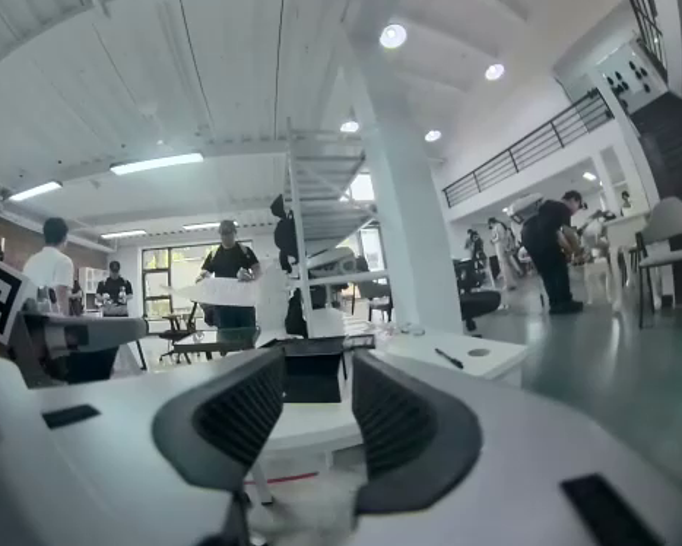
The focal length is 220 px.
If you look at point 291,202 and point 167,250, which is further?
point 167,250

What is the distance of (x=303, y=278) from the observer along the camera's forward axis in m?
1.060

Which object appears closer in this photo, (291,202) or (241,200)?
(291,202)

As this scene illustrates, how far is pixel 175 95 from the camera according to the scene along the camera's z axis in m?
1.327

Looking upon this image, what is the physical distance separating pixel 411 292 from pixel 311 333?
50.1 cm

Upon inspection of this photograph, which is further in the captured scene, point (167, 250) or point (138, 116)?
point (167, 250)

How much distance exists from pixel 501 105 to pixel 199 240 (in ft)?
29.976

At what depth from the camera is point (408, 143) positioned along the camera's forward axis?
1026 millimetres

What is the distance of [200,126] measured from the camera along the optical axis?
1846mm

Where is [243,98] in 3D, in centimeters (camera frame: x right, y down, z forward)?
(-96.1, -174.0, 164.6)

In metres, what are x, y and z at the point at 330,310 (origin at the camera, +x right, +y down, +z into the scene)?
(-0.137, 0.517, 3.045)

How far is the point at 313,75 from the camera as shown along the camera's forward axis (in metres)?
1.571

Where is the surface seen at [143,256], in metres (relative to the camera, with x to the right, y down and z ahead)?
(-4.909, -0.262, 4.254)

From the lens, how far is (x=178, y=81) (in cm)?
118.8

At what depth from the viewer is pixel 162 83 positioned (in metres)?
1.143

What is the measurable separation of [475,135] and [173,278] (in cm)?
975.3

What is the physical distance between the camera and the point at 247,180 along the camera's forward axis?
10.949 feet

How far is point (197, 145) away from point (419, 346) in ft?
10.184

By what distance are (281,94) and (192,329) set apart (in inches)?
146.45

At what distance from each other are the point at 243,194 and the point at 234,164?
3.701 feet

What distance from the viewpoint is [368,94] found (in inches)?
39.43

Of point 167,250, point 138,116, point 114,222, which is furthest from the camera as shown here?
point 167,250

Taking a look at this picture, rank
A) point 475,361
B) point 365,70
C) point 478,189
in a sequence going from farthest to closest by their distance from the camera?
1. point 478,189
2. point 365,70
3. point 475,361
